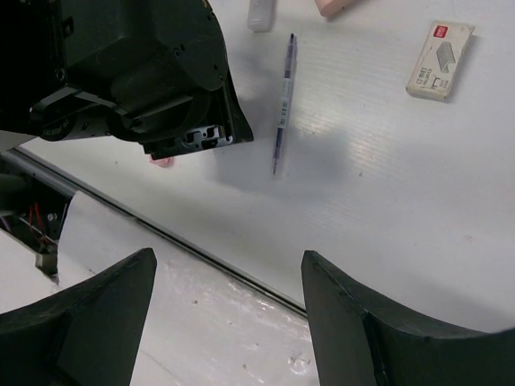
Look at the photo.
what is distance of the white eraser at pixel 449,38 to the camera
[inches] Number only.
10.6
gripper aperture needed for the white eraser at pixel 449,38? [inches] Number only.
1.1
